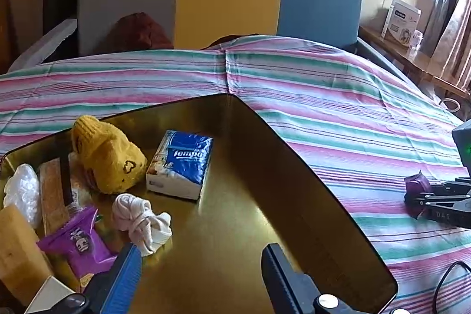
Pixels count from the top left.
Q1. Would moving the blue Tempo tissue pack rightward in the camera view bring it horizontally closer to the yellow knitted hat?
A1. no

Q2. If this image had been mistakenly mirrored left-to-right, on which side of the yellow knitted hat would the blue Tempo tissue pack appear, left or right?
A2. left

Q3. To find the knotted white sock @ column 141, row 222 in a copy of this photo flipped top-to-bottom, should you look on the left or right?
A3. left

